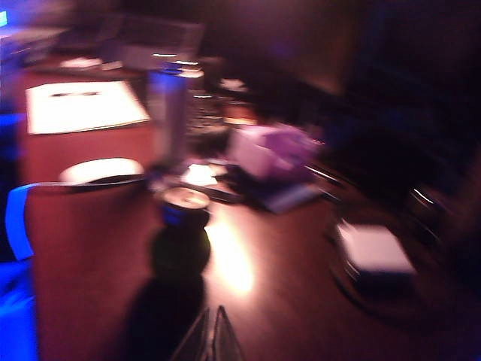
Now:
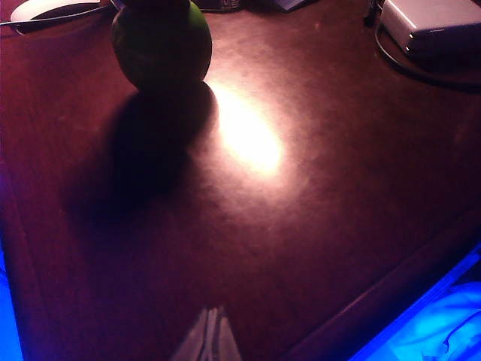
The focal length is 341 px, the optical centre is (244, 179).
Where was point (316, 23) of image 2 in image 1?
[294, 232]
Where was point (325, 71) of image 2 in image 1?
[291, 282]
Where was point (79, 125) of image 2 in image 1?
[105, 301]
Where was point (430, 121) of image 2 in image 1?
[356, 348]
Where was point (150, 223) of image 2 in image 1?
out of view
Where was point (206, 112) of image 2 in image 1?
[200, 306]
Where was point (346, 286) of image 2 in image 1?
out of view
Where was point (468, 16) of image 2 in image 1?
[396, 260]
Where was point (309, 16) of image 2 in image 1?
[288, 222]
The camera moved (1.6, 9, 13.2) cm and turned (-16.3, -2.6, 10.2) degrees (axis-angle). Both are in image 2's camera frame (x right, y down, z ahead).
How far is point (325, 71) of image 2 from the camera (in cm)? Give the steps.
Same point in image 1: (291, 282)
Lens distortion: small
Corrected for the turn = (291, 282) rotated by (16.3, 2.6, -10.2) degrees = (313, 172)
Shift in y = 172 - 71 = 101 px
Pixels from centre = 172 - 179 = -7 px
Depth = (focal length × move down - pixels from centre × move ahead) / shift = (341 × 9 - (-7) × 13.2) / 101 = (3069 - (-92.4)) / 101 = 3161.4 / 101 = 31.3 cm
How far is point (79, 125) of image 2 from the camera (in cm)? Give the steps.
Same point in image 1: (105, 301)
Lens distortion: small
Corrected for the turn = (105, 301) rotated by (16.3, 2.6, -10.2) degrees = (145, 218)
Shift in y = 218 - 125 = 93 px
Pixels from centre = 218 - 179 = 39 px
Depth = (focal length × move down - pixels from centre × move ahead) / shift = (341 × 9 - 39 × 13.2) / 93 = (3069 - 514.8) / 93 = 2554.2 / 93 = 27.5 cm
